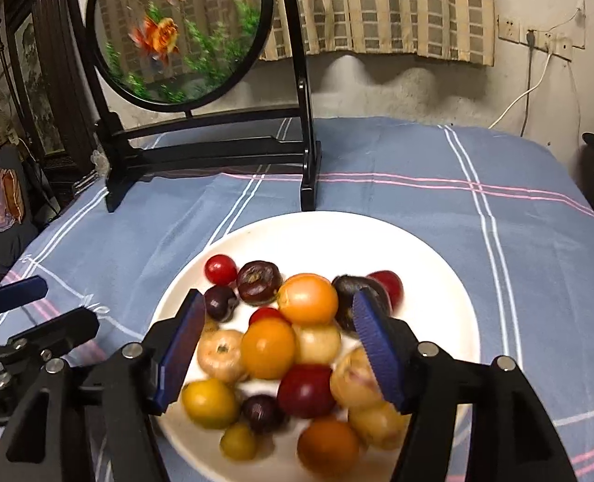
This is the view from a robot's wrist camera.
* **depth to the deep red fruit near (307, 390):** 15.4 cm
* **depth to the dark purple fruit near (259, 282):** 24.2 cm
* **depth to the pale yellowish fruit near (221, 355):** 18.6 cm
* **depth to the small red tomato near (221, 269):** 24.5 cm
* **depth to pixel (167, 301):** 22.7 cm
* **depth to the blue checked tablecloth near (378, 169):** 37.3 cm
